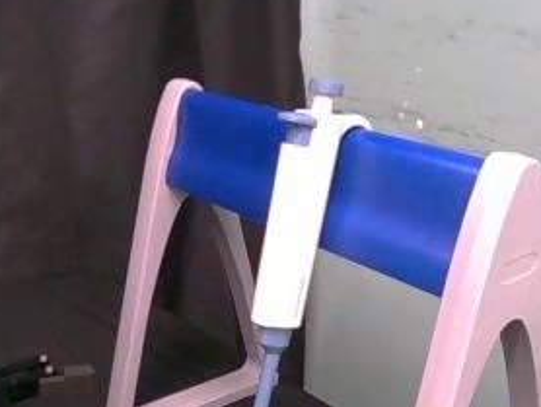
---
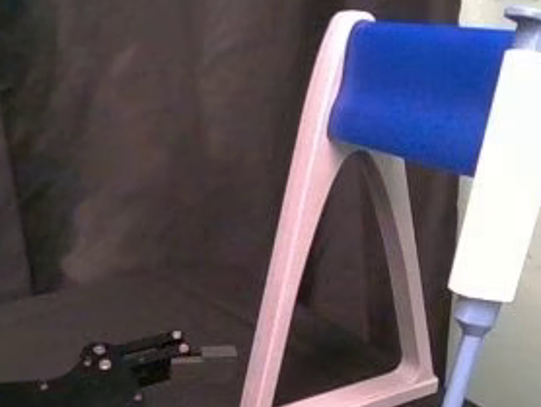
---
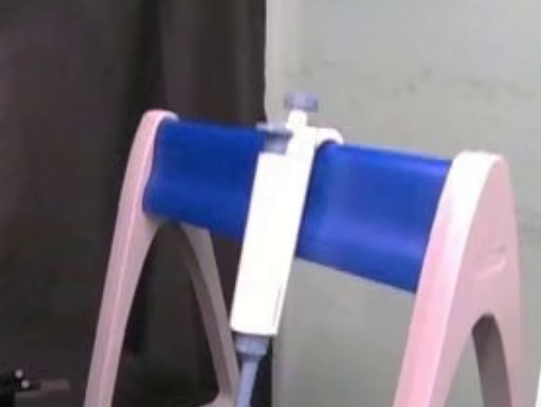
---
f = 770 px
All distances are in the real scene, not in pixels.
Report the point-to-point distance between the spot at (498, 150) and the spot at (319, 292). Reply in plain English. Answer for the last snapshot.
Straight-line distance, the spot at (498, 150) to the spot at (319, 292): 32.5 centimeters.

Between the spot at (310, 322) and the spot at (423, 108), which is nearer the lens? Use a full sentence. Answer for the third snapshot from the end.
For the spot at (423, 108) versus the spot at (310, 322), closer to the camera is the spot at (423, 108).

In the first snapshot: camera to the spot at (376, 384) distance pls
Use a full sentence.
The camera sees the spot at (376, 384) at a depth of 103.8 centimeters.

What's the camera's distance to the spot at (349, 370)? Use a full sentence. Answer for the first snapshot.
The z-distance from the camera to the spot at (349, 370) is 107.5 centimeters.

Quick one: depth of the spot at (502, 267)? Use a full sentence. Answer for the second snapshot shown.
The camera sees the spot at (502, 267) at a depth of 32.0 centimeters.

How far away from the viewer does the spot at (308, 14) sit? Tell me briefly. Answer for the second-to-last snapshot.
The depth at the spot at (308, 14) is 84.0 centimeters.

